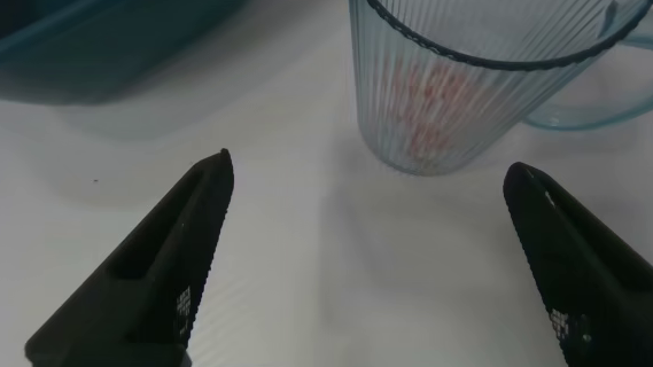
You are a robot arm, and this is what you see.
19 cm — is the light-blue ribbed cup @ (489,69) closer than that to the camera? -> Yes
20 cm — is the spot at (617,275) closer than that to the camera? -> Yes
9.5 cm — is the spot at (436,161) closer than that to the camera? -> No
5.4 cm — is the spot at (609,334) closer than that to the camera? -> No
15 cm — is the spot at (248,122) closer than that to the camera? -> No
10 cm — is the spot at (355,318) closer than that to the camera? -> No
